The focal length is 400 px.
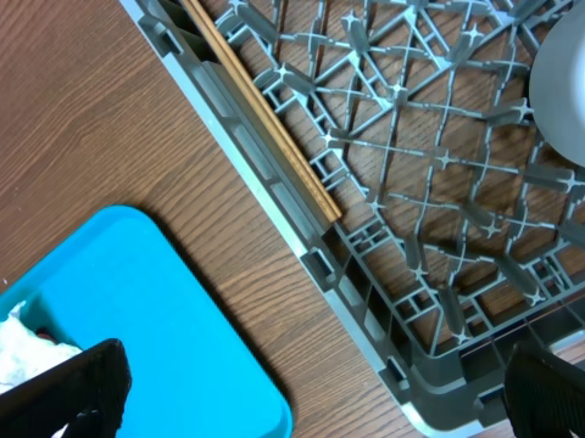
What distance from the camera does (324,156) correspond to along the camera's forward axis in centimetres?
33.7

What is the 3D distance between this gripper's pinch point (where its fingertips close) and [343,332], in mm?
295

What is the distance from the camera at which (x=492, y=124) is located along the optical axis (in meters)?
0.30

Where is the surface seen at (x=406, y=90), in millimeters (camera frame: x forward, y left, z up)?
(307, -90, 102)

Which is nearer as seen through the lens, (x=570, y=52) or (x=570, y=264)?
(x=570, y=52)

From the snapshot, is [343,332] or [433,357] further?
[343,332]

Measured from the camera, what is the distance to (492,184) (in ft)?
1.03

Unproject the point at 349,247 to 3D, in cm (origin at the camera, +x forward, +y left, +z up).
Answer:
(34.9, -5.1, -2.5)

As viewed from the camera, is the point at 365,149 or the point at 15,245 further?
the point at 15,245

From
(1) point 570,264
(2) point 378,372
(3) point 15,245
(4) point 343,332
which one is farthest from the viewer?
(3) point 15,245

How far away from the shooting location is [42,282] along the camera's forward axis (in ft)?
1.49

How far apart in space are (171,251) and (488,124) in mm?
312

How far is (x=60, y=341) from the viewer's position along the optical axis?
462 millimetres

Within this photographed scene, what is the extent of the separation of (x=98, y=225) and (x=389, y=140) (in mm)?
300

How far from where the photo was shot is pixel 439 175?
1.061 ft

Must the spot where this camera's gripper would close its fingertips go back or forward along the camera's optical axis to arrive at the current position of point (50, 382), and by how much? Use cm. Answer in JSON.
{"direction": "back", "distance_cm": 2.2}

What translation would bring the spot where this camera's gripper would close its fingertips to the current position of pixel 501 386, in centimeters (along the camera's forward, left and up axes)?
(16.9, -13.9, -8.1)

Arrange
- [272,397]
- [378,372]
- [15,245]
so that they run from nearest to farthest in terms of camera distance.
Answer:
1. [378,372]
2. [272,397]
3. [15,245]

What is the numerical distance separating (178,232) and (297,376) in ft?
0.62

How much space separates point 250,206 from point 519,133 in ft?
0.79

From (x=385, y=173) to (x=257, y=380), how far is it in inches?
9.72

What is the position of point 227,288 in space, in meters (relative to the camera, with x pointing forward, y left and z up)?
(0.400, 0.064, -0.070)

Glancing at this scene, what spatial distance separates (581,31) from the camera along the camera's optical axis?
0.688ft

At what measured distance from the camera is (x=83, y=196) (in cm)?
42.2

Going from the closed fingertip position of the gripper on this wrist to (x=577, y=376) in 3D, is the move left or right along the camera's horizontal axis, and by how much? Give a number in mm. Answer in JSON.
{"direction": "right", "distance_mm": 48}

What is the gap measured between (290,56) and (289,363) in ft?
0.95

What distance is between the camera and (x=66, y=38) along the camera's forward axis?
15.39 inches
